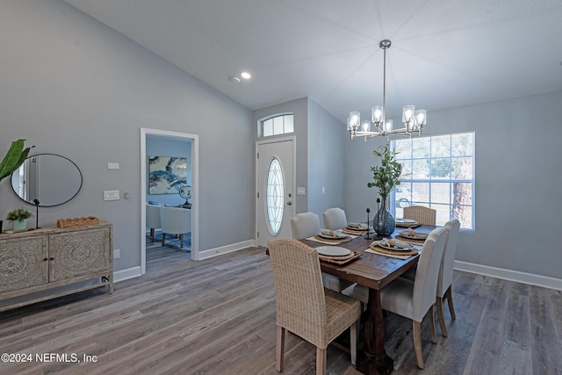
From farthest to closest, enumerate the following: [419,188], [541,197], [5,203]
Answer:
1. [419,188]
2. [541,197]
3. [5,203]

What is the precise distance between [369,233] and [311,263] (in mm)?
1556

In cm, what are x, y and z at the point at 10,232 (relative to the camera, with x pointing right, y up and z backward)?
(-271, -45, -265)

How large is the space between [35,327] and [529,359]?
424cm

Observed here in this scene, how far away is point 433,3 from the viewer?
2.33 meters

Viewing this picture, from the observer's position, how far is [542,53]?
9.08 ft

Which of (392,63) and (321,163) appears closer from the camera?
(392,63)

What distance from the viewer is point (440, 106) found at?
4098mm

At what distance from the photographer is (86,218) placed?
10.5 feet

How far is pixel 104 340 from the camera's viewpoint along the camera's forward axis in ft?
7.47

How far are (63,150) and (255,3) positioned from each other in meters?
2.77

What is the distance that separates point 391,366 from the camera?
1.91 meters

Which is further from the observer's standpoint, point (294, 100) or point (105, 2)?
point (294, 100)

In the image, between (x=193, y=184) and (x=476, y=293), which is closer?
(x=476, y=293)

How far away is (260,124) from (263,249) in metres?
2.44

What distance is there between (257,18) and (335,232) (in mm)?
2467

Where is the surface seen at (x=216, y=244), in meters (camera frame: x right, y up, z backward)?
(-1.15, -1.02, -4.72)

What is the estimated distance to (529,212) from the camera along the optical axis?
3521mm

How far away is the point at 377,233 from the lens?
2.84m

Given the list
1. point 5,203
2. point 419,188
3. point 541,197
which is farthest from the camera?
point 419,188

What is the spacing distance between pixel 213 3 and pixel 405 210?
3.50m

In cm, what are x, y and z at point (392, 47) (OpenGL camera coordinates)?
(126, 157, -298)

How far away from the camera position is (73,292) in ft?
9.55
